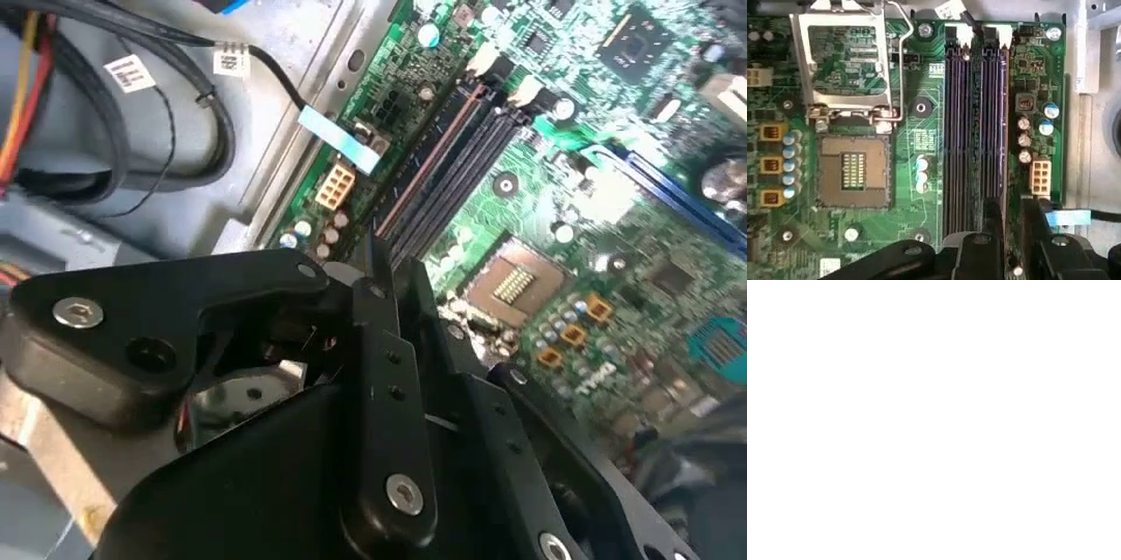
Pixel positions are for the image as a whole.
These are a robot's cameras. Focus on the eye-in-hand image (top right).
### Would you say the empty processor socket @ (854,168) is wider than 2 cm? (Y/N)
Y

